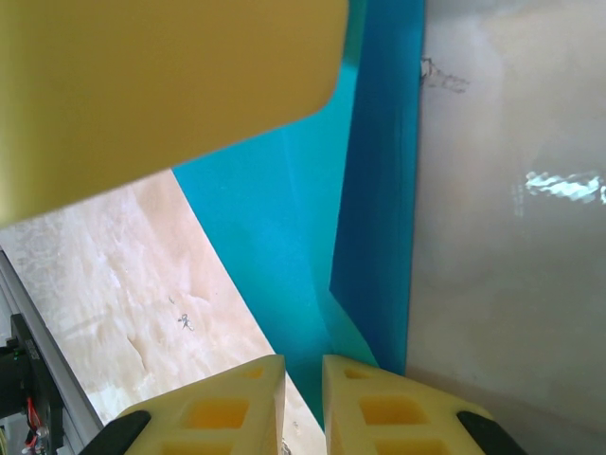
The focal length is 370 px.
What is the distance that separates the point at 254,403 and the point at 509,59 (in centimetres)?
7.4

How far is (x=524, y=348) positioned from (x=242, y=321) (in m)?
0.085

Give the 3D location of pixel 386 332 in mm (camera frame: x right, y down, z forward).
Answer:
(18, 22, 82)

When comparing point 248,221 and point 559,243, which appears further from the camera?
point 248,221

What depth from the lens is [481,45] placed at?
0.213 ft

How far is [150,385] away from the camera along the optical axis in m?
0.184

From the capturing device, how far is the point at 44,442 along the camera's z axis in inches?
13.42

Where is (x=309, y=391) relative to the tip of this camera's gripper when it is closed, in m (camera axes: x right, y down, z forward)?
(0.001, 0.009, 0.009)

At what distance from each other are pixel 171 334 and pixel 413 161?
13.2 centimetres

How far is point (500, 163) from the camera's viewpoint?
0.210 feet

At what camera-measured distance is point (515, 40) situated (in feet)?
0.200

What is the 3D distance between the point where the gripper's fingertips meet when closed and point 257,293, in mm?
30

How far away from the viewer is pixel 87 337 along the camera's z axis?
256 mm

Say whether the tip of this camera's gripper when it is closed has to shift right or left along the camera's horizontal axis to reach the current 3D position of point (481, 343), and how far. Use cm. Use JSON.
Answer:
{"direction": "right", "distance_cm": 3.2}

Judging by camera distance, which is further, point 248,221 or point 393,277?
point 248,221

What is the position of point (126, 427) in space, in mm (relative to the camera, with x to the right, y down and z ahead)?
(-28, 31, 59)

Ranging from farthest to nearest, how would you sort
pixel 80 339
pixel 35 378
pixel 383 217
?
pixel 35 378, pixel 80 339, pixel 383 217

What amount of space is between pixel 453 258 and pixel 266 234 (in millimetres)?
54

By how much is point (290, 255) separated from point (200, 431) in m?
0.052

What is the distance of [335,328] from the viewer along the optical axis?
0.092 m

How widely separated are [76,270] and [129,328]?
0.096 m

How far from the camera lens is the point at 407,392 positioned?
7.0 cm

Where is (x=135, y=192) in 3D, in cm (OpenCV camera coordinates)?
(-8.0, -1.9, 17.8)

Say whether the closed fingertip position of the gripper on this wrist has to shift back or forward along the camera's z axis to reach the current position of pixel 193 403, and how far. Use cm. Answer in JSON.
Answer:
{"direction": "back", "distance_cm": 2.6}

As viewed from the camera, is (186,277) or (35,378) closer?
(186,277)

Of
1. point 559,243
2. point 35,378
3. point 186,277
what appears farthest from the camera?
point 35,378

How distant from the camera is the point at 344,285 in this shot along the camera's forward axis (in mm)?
89
